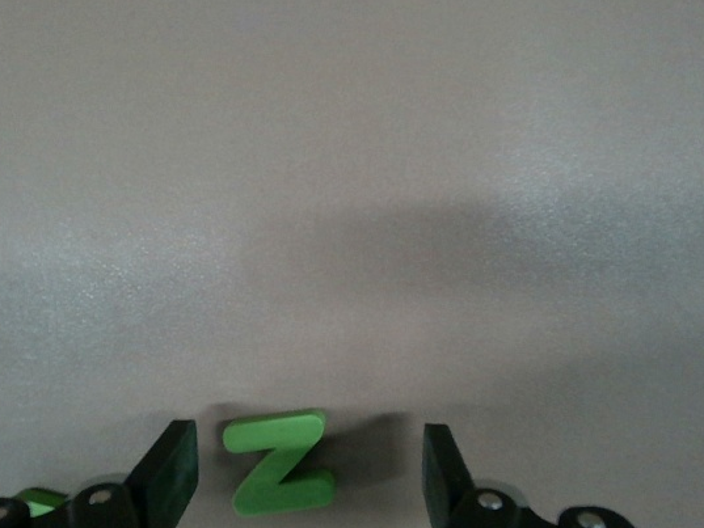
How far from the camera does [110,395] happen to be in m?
0.165

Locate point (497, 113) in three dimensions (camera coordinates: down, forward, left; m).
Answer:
(-0.050, 0.168, -0.048)

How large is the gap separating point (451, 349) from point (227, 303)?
7.5 centimetres

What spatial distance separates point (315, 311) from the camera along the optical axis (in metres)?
0.166

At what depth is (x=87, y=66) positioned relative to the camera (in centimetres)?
16.5

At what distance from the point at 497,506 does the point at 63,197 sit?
0.157 meters

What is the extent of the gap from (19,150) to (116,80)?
39 mm

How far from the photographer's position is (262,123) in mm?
166

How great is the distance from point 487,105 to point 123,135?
120mm

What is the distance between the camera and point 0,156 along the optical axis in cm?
16.4

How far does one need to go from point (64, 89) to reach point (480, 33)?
13.8cm

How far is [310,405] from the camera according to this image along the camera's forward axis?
166 mm

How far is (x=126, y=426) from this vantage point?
0.540 feet

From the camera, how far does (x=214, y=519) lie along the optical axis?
0.543 feet

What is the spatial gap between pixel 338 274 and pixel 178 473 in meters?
0.075

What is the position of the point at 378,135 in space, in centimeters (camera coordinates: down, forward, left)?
(-4.2, 16.7, -0.9)

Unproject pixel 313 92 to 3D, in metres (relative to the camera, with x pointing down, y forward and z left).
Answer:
(-0.056, 0.166, 0.013)

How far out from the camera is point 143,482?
0.122m
